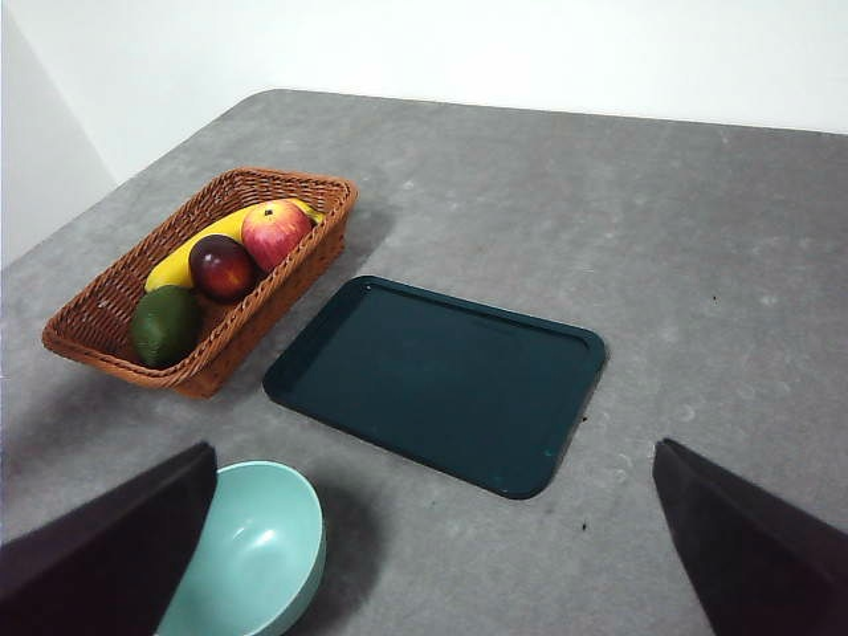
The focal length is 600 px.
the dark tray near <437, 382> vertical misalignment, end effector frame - down: 15.7 centimeters
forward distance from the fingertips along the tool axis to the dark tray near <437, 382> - 33.6 centimeters
